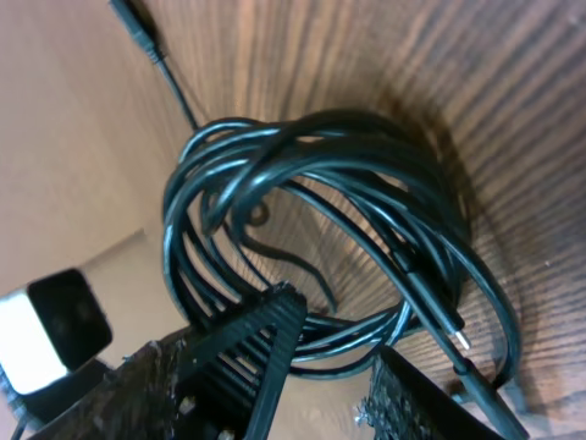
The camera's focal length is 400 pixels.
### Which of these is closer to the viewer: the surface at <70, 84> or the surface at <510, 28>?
the surface at <510, 28>

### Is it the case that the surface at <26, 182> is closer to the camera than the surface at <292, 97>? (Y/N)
N

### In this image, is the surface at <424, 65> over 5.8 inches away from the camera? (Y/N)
N

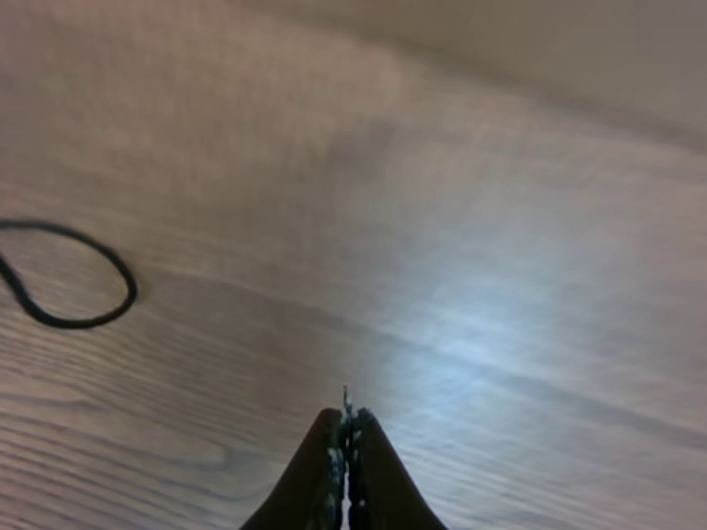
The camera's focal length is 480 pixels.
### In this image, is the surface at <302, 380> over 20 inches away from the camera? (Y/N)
N

